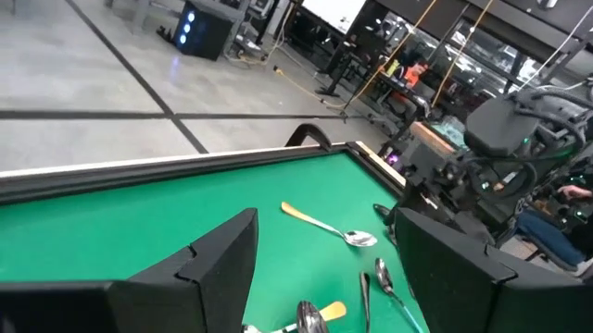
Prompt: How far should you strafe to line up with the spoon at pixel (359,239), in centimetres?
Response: Right 8.7 cm.

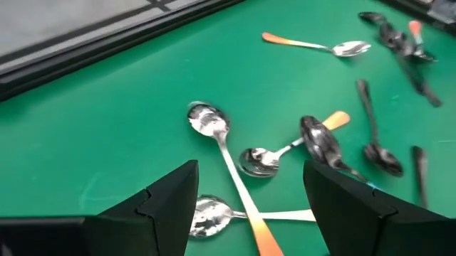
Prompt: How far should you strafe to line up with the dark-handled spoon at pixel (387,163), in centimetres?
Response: Right 15.3 cm.

